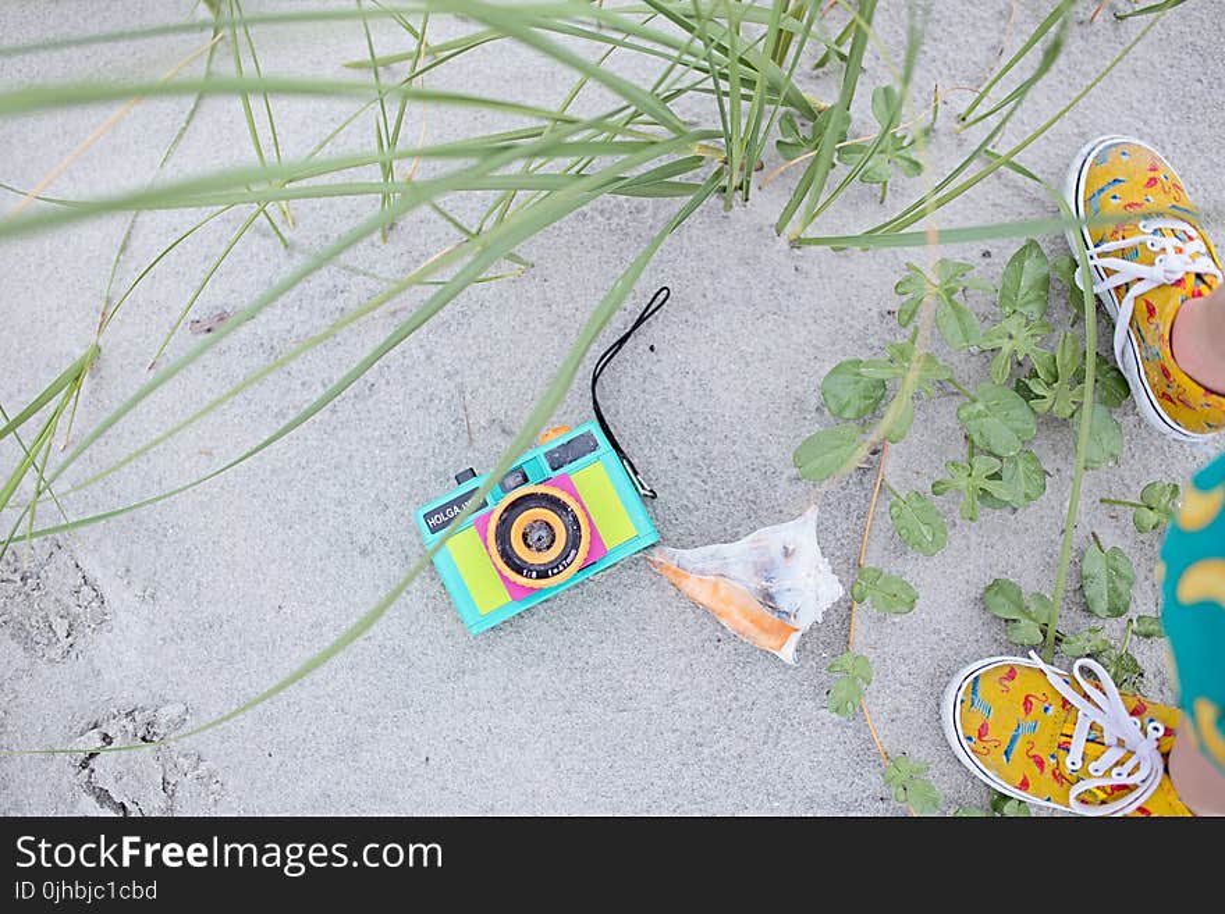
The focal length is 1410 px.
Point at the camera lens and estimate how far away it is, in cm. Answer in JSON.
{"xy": [539, 536], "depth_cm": 73.4}
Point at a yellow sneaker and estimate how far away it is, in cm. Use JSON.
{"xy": [1061, 736], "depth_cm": 75.5}
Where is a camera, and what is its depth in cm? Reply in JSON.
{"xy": [536, 527], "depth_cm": 73.3}
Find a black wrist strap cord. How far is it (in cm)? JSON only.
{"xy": [600, 369], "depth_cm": 78.6}
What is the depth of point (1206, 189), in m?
0.813
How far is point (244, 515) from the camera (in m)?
0.806
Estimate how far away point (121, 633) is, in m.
0.804
